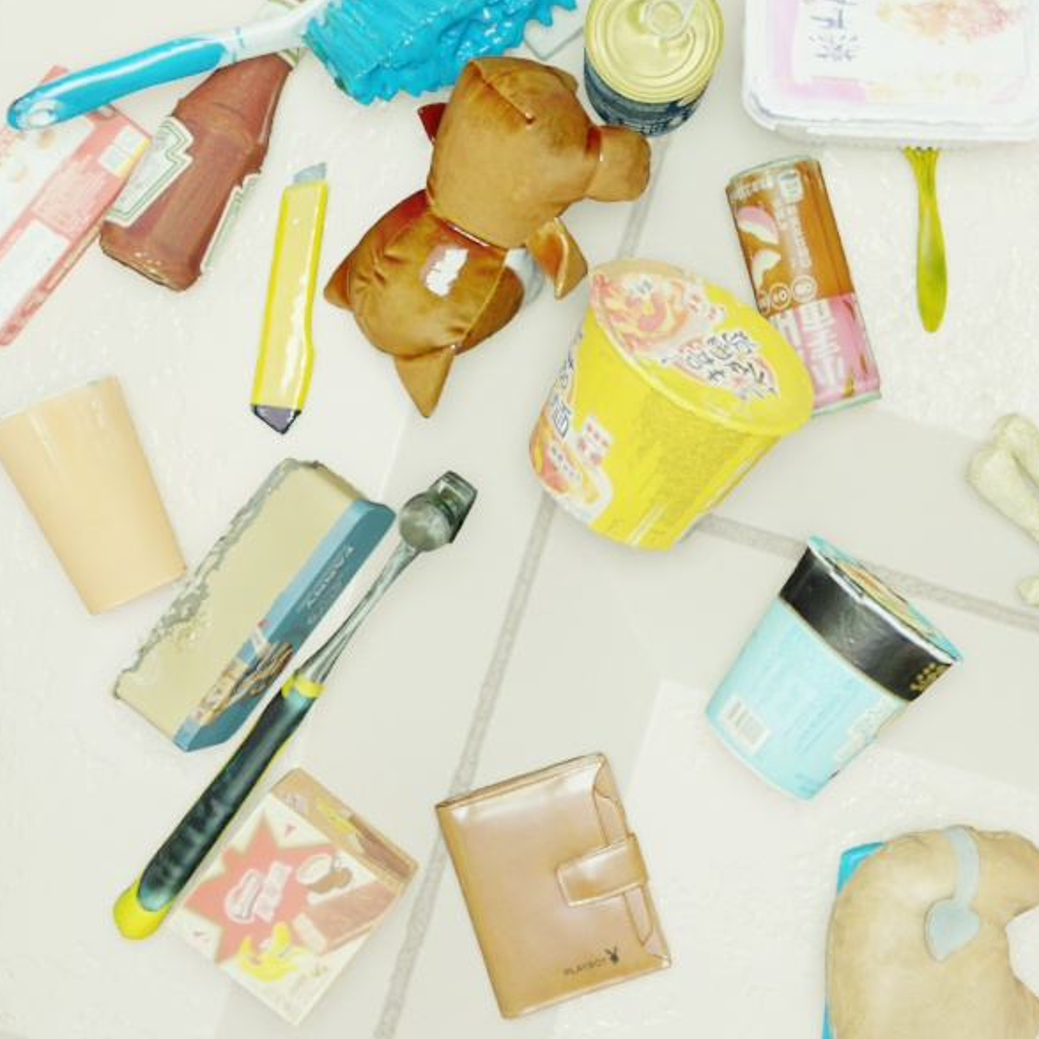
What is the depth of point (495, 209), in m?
0.84
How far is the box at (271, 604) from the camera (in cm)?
91.4
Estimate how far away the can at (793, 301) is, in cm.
94.0
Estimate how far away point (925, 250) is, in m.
0.95
